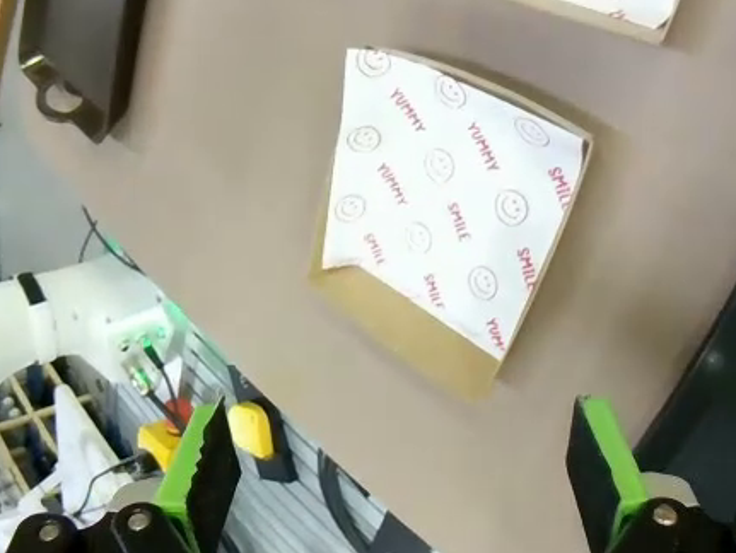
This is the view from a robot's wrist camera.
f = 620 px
[request] Work out how far pixel (537, 449) is from the camera's viewpoint. Answer in m. Answer in JSON.
[reply] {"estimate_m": 0.317}
[request] How far from the camera would you say pixel (301, 473) is? Answer in m. Answer in JSON.
[reply] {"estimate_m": 0.702}
[request] What's the camera's distance to pixel (601, 488)? Answer in m. Answer in JSON.
[reply] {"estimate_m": 0.107}
